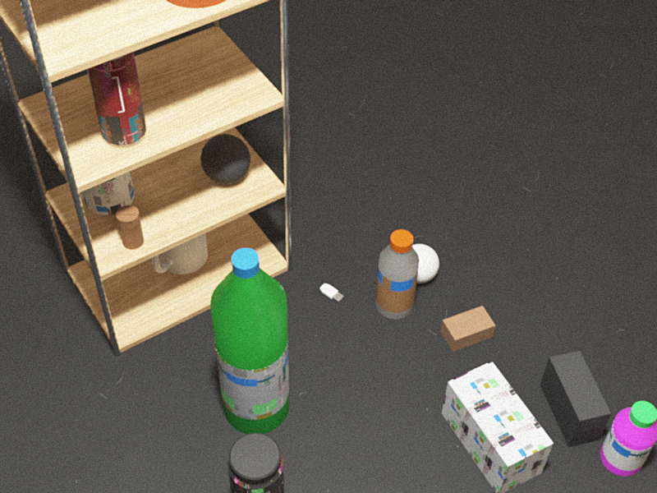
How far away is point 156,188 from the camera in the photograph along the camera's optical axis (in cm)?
133.7

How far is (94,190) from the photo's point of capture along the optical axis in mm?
1262

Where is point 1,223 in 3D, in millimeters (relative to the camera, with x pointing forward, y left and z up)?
(1517, 500, 35)

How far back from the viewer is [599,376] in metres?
1.360

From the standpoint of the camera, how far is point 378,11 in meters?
1.868

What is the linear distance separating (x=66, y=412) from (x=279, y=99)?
0.500m

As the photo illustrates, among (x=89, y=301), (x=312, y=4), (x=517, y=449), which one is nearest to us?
(x=517, y=449)

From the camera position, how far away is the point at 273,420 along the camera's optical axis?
1.279 metres

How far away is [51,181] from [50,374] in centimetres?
36.3

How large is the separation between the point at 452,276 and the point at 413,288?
11.1 cm

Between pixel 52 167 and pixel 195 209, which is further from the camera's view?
pixel 52 167

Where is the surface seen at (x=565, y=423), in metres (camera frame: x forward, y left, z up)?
(1.284, -0.307, -0.229)

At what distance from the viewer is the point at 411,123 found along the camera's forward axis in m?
1.675

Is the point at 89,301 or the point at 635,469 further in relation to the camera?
the point at 89,301

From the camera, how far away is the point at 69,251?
1.484m

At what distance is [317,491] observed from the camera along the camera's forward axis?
4.082 feet

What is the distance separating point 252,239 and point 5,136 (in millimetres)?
475
